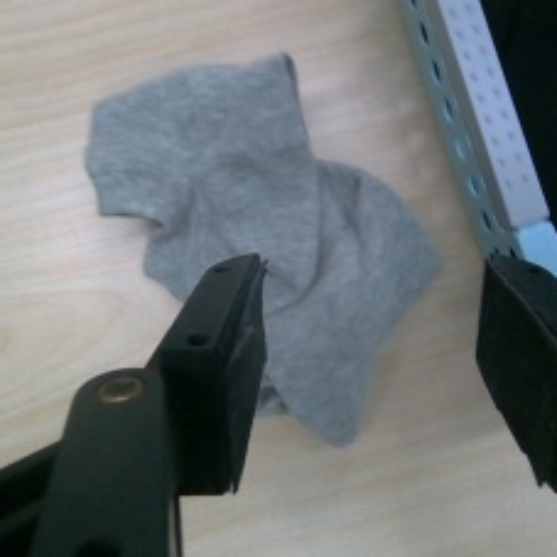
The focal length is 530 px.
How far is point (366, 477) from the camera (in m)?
0.225
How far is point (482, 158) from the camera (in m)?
0.147
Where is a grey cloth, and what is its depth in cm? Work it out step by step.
Position in the image: (204, 165)
Endpoints: (152, 81), (369, 360)
Apparent size = sqrt((369 - 152)^2 + (360 - 81)^2) = 353 px
True size ≈ 13.3 cm
Depth = focal length * true size / apparent size = 530 * 13.3 / 353 = 20.0 cm
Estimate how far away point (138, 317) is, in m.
0.218
